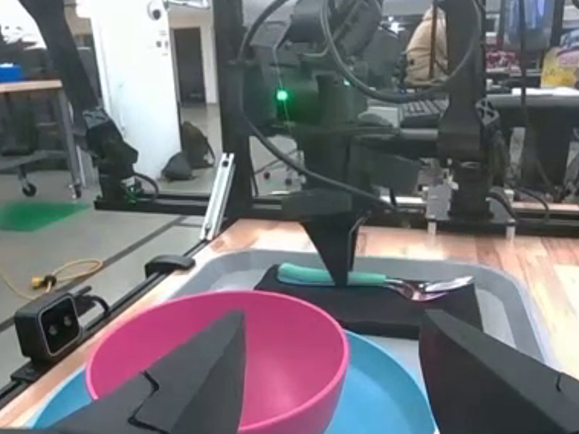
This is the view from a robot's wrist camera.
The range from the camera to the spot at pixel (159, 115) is 396 cm.
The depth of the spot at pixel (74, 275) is 259 cm.
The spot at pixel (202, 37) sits 457 cm from the camera.
